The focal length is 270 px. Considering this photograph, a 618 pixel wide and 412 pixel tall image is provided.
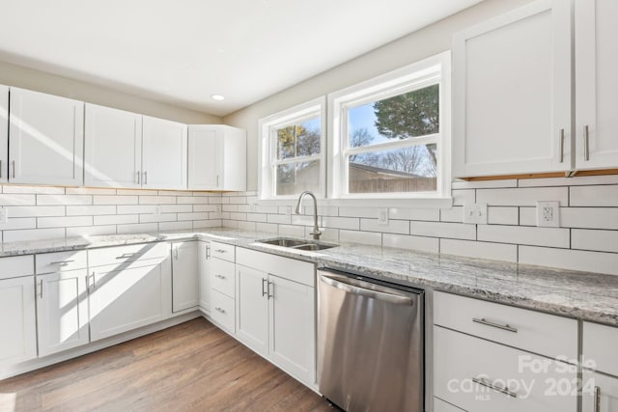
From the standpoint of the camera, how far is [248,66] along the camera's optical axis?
2.38 m

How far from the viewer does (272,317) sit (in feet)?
6.51

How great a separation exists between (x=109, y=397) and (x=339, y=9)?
112 inches

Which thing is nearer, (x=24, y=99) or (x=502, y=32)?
(x=502, y=32)

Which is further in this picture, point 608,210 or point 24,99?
point 24,99

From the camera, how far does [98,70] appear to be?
245cm

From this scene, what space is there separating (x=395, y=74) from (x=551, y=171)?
123 cm

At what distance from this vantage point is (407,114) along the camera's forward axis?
6.82ft

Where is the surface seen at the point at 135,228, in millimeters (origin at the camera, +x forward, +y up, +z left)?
(3031, -246, 1922)

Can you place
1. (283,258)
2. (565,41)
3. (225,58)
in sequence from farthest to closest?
(225,58)
(283,258)
(565,41)

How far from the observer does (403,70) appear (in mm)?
1963

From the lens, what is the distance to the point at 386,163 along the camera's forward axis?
2186 mm

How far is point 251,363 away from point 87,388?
1.09 m

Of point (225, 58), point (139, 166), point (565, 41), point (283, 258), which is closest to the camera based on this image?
point (565, 41)

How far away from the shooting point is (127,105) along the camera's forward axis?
296 cm

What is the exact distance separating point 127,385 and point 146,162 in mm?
1980

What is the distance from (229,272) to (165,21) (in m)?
1.93

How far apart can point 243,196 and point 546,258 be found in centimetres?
289

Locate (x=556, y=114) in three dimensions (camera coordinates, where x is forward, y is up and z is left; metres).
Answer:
(1.15, 0.39, -1.04)

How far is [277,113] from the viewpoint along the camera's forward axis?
9.61 feet

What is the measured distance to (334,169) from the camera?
2.41 meters

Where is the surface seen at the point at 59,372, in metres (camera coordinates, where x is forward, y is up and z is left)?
(2.02, -1.23, 1.84)

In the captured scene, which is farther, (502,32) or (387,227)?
(387,227)
